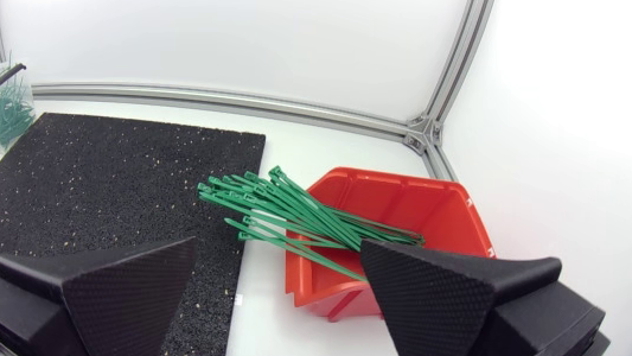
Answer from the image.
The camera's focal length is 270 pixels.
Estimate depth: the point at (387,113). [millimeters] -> Approximately 617 millimeters.
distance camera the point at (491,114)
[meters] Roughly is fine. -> Approximately 0.41 meters.
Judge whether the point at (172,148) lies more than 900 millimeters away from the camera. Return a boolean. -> false
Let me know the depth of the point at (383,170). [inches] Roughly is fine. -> Somewhere near 21 inches.
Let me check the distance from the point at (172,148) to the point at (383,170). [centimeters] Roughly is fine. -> That's roughly 40 centimeters.
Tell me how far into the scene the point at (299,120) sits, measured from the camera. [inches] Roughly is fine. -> Somewhere near 23 inches.
